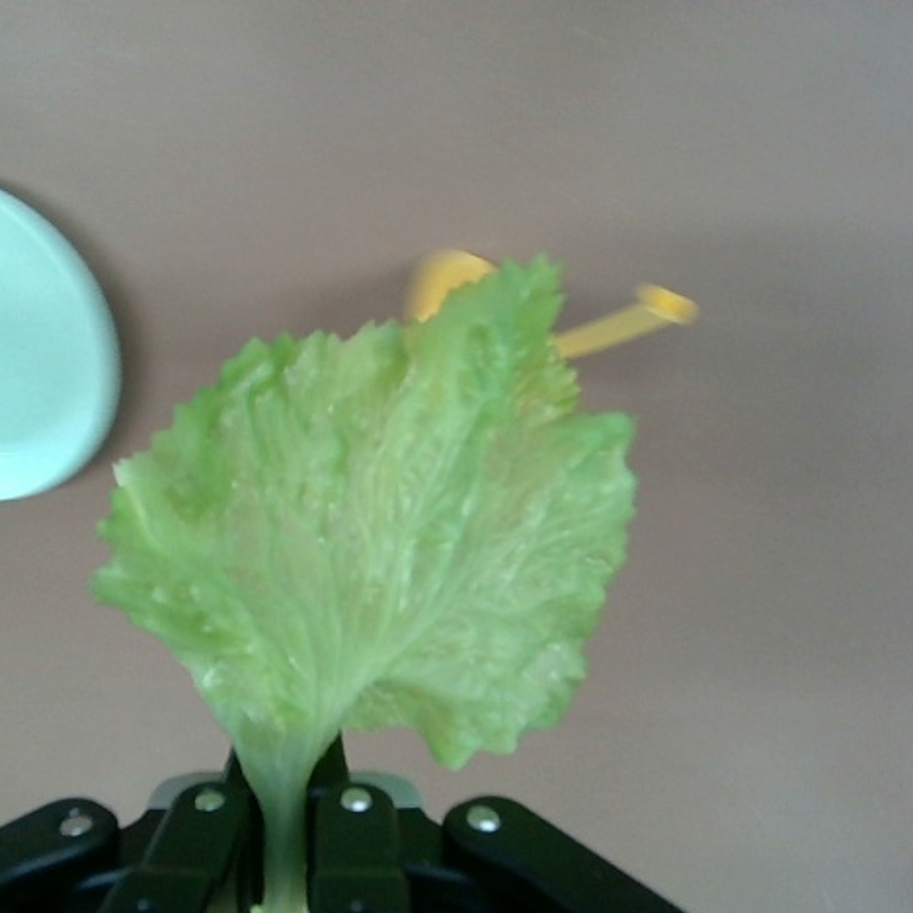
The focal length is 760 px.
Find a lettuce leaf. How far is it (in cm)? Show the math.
Position in the image: (371, 527)
Edge pixels: (192, 678), (626, 457)
Size in pixels = √((626 − 192)² + (678 − 457)²) = 487 px
Physical size ≈ 8.3 cm
Depth = focal length × physical size / size in pixels = 760 × 8.3 / 487 = 13.0 cm
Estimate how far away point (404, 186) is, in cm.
40.1
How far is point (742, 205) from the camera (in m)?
0.391
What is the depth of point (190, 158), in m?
0.404
